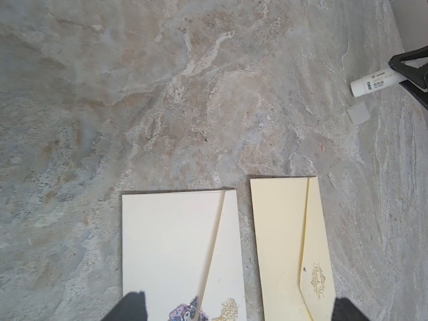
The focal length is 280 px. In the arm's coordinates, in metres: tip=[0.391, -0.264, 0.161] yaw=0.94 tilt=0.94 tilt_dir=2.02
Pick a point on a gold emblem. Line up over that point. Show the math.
Gold emblem: at (319, 280)
Spot straight below the gripper: (129, 274)
Error right in the picture ≈ 0.209 m
Error up in the picture ≈ -0.017 m
Picture right, in the arm's axes = (cos(yaw), sin(yaw)) = (cos(0.94), sin(0.94)) = (0.590, 0.808)
Picture up, in the arm's axes = (-sin(yaw), cos(yaw)) = (-0.808, 0.590)
Move = error right × picture right + error up × picture up = 0.209 × (0.590, 0.808) + (-0.017) × (-0.808, 0.590) = (0.137, 0.159) m
New position = tip + move = (0.391, -0.264) + (0.137, 0.159) = (0.528, -0.105) m
Distance to move = √(0.137² + 0.159²) = 0.210 m
Lined up to begin with (within 0.02 m)? 0.210 ≥ 0.02, so no
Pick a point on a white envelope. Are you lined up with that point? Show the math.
White envelope: at (173, 260)
Spot straight below the gripper: (129, 274)
Error right in the picture ≈ 0.034 m
Error up in the picture ≈ 0.008 m
Picture right, in the arm's axes = (cos(yaw), sin(yaw)) = (cos(0.94), sin(0.94)) = (0.590, 0.808)
Picture up, in the arm's axes = (-sin(yaw), cos(yaw)) = (-0.808, 0.590)
Move = error right × picture right + error up × picture up = 0.034 × (0.590, 0.808) + 0.008 × (-0.808, 0.590) = (0.014, 0.032) m
New position = tip + move = (0.391, -0.264) + (0.014, 0.032) = (0.405, -0.232) m
Distance to move = √(0.014² + 0.032²) = 0.035 m
Lined up (within 0.02 m)? 0.035 ≥ 0.02, so no
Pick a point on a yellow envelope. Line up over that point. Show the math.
Yellow envelope: at (280, 260)
Spot straight below the gripper: (129, 274)
Error right in the picture ≈ 0.152 m
Error up in the picture ≈ 0.004 m
Picture right, in the arm's axes = (cos(yaw), sin(yaw)) = (cos(0.94), sin(0.94)) = (0.590, 0.808)
Picture up, in the arm's axes = (-sin(yaw), cos(yaw)) = (-0.808, 0.590)
Move = error right × picture right + error up × picture up = 0.152 × (0.590, 0.808) + 0.004 × (-0.808, 0.590) = (0.086, 0.125) m
New position = tip + move = (0.391, -0.264) + (0.086, 0.125) = (0.477, -0.139) m
Distance to move = √(0.086² + 0.125²) = 0.152 m
Lined up to begin with (within 0.02 m)? 0.152 ≥ 0.02, so no
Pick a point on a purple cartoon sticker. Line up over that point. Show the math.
Purple cartoon sticker: at (185, 319)
Spot straight below the gripper: (129, 274)
Error right in the picture ≈ 0.049 m
Error up in the picture ≈ -0.035 m
Picture right, in the arm's axes = (cos(yaw), sin(yaw)) = (cos(0.94), sin(0.94)) = (0.590, 0.808)
Picture up, in the arm's axes = (-sin(yaw), cos(yaw)) = (-0.808, 0.590)
Move = error right × picture right + error up × picture up = 0.049 × (0.590, 0.808) + (-0.035) × (-0.808, 0.590) = (0.057, 0.019) m
New position = tip + move = (0.391, -0.264) + (0.057, 0.019) = (0.448, -0.245) m
Distance to move = √(0.057² + 0.019²) = 0.060 m
Lined up to begin with (within 0.02 m)? 0.060 ≥ 0.02, so no
